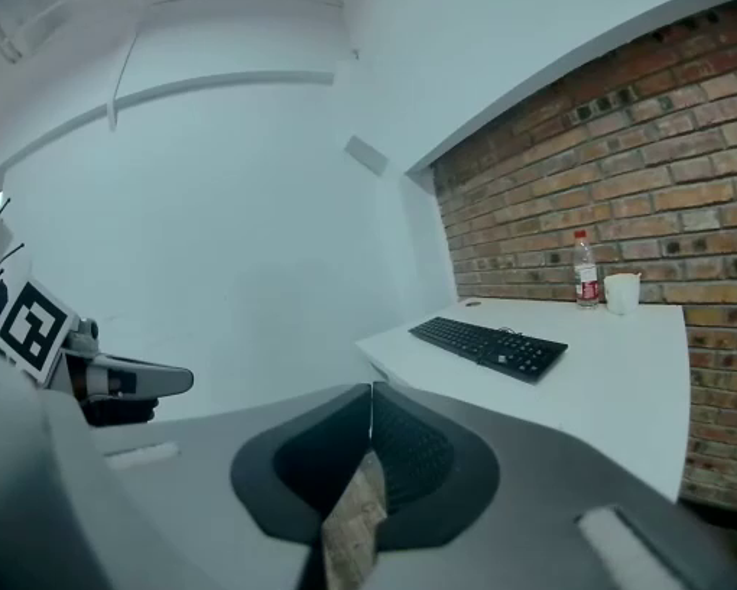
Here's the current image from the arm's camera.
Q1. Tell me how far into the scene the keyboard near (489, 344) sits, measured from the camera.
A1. About 45.0 cm

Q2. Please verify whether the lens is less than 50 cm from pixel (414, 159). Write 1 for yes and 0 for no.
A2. 0

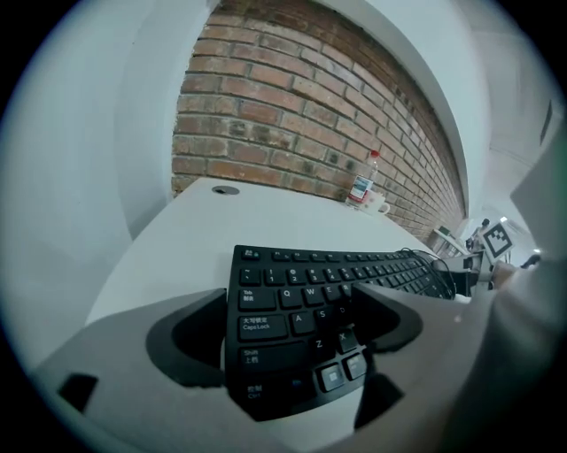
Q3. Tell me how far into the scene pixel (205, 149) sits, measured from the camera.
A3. About 30.9 cm

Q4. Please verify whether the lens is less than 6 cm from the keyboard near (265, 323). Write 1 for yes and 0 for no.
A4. 0

